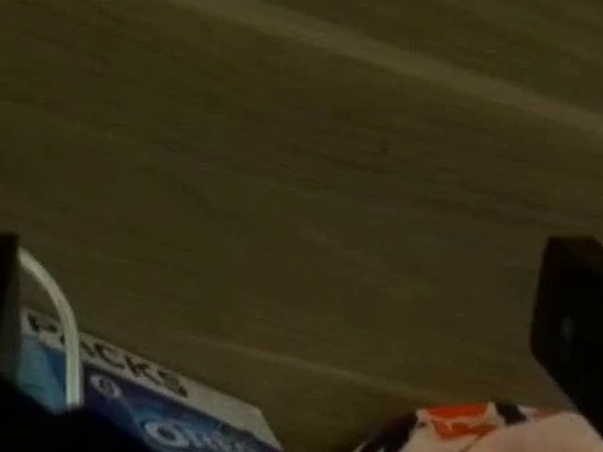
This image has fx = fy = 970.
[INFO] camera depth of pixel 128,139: 0.44 m
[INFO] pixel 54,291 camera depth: 0.45 m
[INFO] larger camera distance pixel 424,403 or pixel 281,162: Pixel 424,403
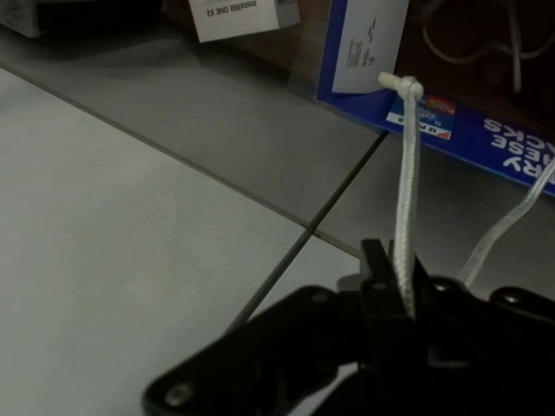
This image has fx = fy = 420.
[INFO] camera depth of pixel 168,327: 0.26 m
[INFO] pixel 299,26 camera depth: 0.53 m
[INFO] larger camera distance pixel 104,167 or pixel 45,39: Pixel 45,39
